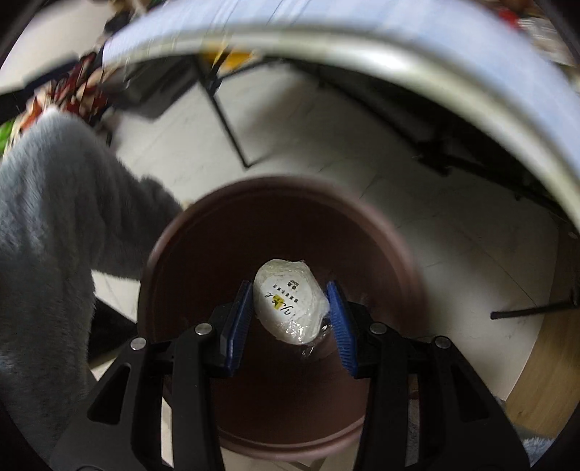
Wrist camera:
Point column 124, row 118 is how far from the camera, in centimeters? 90.0 centimetres.
How far away from the viewer does point column 155, row 285 sit, in centimeters? 19.0 centimetres.
Point column 366, row 126 vs point column 199, row 224: is the first one farther from the camera? Yep.
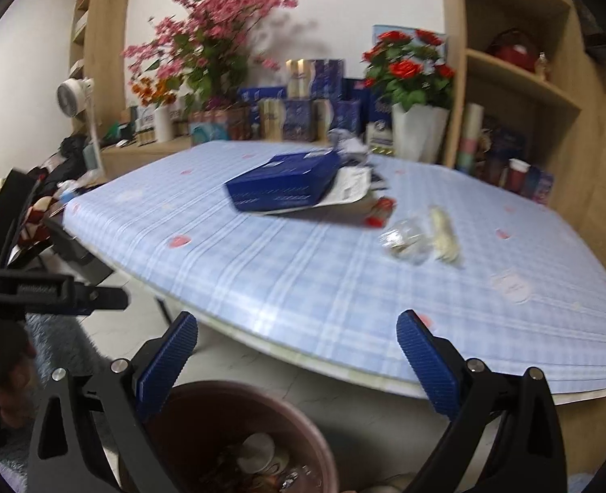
Point column 334, row 167 is how far from the camera, in centimeters? 30.8 centimetres.
How far away from the viewer does point column 234, row 415 sit, in centimeters? 30.5 centimetres.
Point column 107, row 331 vs point column 163, row 180: is the first one farther from the camera? Yep.
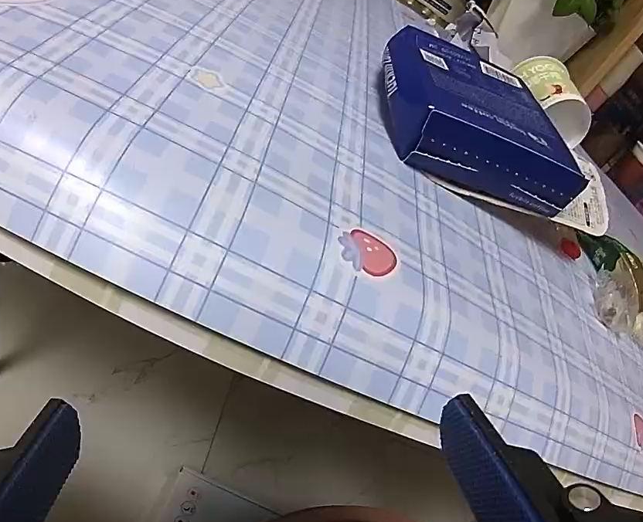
Point column 489, row 374 is how far from the camera, in centimeters? 21.2 centimetres.
How far away from the viewer does point column 372, row 5 sit, in centimeters? 50.1 centimetres.
Point column 248, row 475 vs point column 168, row 266: is the first one farther from the camera? Yep.
